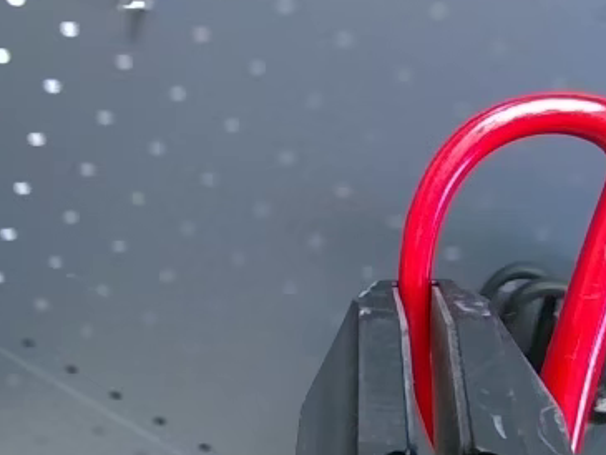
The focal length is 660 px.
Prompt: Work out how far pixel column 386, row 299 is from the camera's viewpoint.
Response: 11.2cm

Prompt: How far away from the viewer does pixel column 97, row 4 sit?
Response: 25.6cm

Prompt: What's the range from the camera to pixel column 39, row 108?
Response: 27.7cm

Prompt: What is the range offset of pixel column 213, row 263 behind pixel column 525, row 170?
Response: 4.6cm

